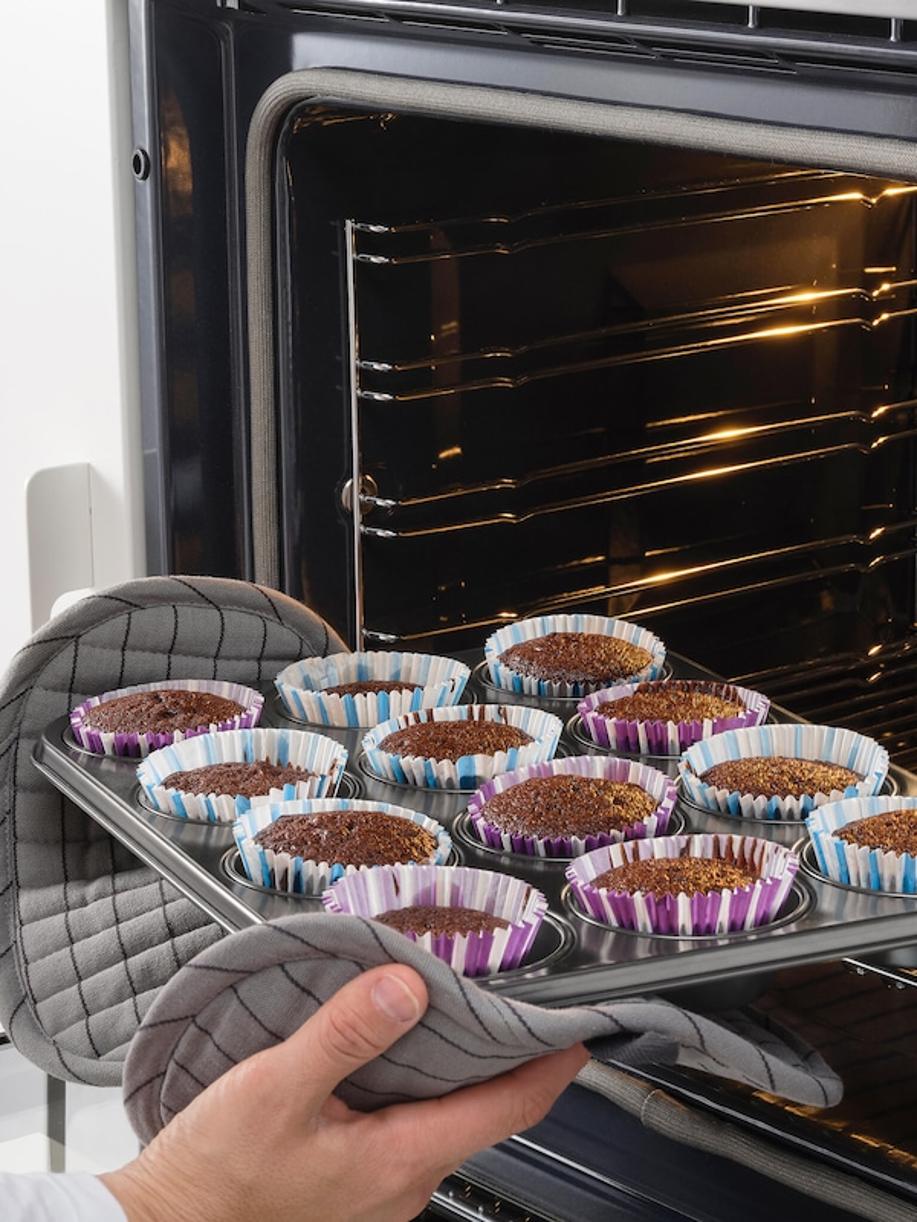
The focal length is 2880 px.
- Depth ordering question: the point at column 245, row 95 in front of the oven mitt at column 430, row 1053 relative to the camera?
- No
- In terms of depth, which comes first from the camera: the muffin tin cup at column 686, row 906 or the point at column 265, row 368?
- The muffin tin cup at column 686, row 906
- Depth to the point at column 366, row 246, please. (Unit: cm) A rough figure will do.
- 124 cm
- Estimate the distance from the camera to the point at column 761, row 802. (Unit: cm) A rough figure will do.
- 104 cm
